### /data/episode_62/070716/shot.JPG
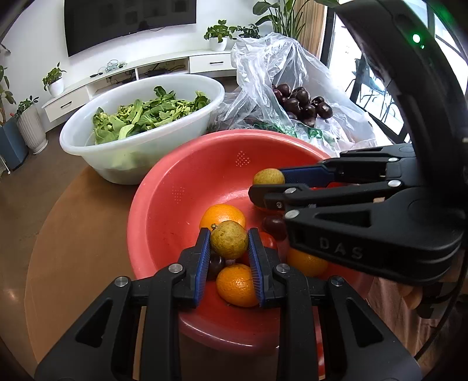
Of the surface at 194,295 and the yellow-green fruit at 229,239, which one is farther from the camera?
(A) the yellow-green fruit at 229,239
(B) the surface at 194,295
(A)
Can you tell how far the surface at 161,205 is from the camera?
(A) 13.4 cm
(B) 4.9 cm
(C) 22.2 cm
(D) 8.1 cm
(A)
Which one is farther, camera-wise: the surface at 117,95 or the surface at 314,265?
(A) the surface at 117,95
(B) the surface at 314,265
(A)
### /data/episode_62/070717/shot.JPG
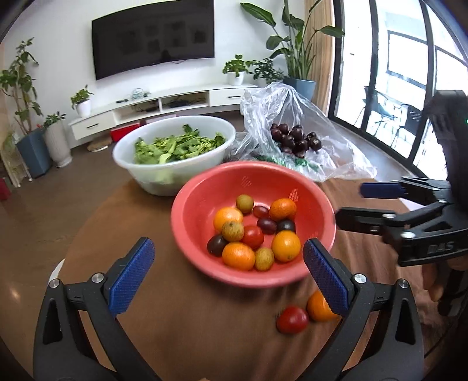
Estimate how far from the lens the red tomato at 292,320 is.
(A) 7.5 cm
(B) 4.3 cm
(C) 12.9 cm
(C)
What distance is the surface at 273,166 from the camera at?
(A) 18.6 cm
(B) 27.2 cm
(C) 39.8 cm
(B)
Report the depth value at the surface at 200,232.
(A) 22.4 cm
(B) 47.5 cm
(A)
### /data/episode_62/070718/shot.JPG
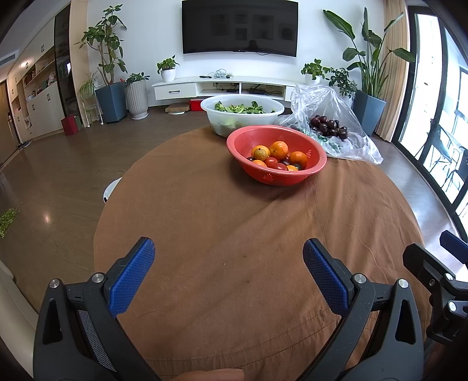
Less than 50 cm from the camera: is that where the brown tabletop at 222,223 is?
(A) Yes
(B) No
(A)
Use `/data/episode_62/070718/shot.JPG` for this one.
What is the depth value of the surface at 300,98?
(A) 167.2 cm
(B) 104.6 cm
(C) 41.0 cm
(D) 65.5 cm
(C)
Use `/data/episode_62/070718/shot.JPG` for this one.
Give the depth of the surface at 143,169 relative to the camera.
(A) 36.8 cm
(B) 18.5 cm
(A)
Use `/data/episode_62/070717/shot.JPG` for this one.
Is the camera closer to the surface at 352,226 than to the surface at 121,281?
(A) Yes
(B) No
(B)
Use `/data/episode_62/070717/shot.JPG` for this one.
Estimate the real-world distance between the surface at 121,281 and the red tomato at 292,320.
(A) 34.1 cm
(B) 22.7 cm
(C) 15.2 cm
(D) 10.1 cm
(C)
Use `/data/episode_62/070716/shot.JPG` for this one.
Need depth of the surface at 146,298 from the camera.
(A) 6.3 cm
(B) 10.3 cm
(A)
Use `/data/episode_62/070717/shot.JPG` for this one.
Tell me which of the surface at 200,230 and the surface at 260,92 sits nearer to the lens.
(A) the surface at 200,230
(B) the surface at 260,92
(A)
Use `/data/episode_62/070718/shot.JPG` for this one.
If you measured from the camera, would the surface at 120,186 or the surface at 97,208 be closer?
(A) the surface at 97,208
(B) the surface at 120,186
(B)
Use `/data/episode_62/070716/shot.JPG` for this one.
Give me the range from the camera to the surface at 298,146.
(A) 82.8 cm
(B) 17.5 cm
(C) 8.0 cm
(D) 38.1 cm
(B)
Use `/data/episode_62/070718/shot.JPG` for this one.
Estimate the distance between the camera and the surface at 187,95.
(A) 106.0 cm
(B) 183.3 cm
(B)
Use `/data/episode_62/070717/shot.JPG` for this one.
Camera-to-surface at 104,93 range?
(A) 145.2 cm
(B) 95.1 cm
(A)
